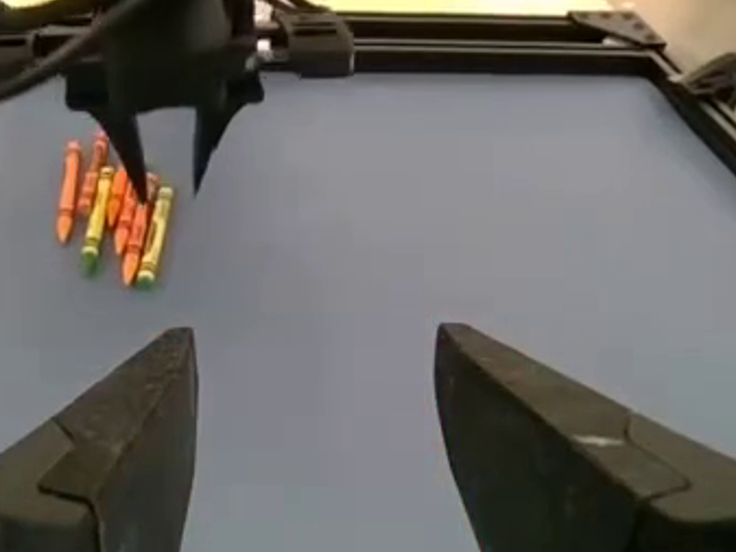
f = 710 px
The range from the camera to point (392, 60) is 55.8 centimeters.
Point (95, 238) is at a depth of 36.7 centimeters.
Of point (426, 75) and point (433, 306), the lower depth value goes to point (433, 306).
